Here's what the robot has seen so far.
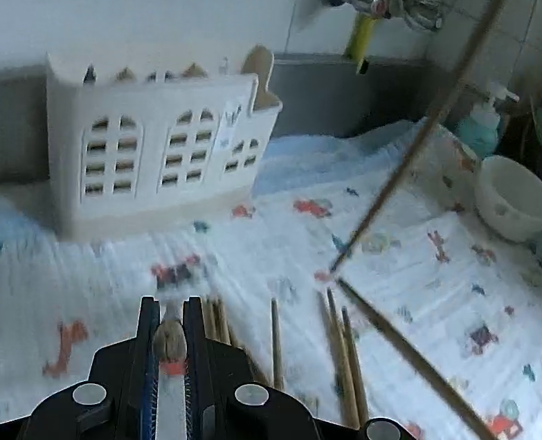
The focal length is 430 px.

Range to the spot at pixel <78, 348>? 25.0 cm
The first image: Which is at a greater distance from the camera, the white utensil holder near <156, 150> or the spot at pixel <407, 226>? the spot at pixel <407, 226>
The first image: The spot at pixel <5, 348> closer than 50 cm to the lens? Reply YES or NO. YES
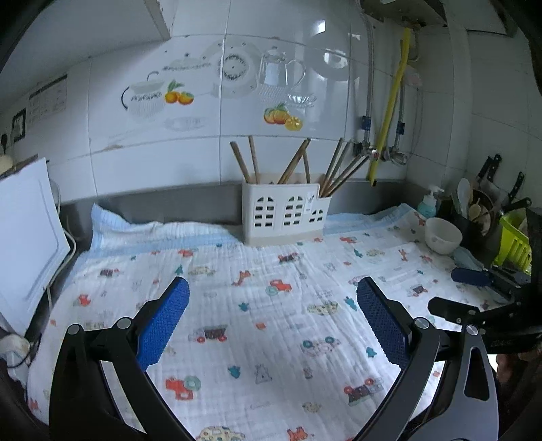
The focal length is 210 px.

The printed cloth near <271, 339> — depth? 25.2 cm
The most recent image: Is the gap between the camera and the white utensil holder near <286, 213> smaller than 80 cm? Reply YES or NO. YES
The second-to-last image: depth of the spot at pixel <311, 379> 28.3 cm
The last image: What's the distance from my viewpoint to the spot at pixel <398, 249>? 45.4 cm
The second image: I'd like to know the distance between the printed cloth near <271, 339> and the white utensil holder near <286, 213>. 25.1 cm
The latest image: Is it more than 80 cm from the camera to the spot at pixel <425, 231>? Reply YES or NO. NO
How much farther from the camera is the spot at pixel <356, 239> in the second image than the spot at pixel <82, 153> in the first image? 22.6 cm
